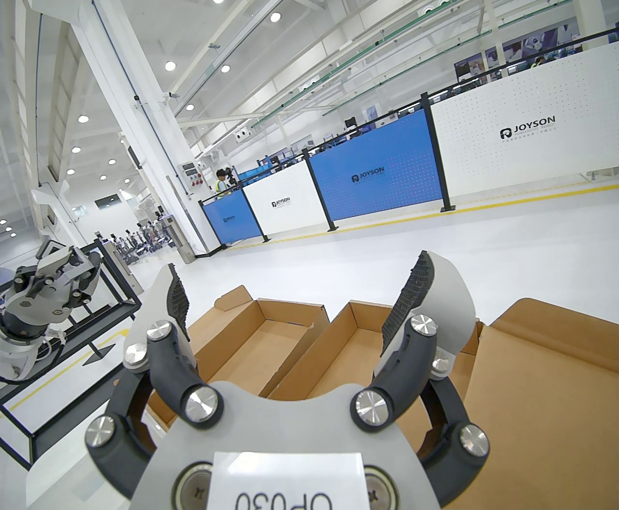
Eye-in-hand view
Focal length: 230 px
Question: Compute the depth of point <358, 448> in camera coordinates.
Options: 0.05 m | 0.10 m
Answer: 0.05 m

Question: Can you tell me which is farther away, point <310, 196> or point <493, 459>?
Options: point <310, 196> | point <493, 459>
Answer: point <310, 196>

Question: farther from camera: point <257, 390> or point <393, 191>?
Options: point <257, 390> | point <393, 191>
Answer: point <393, 191>

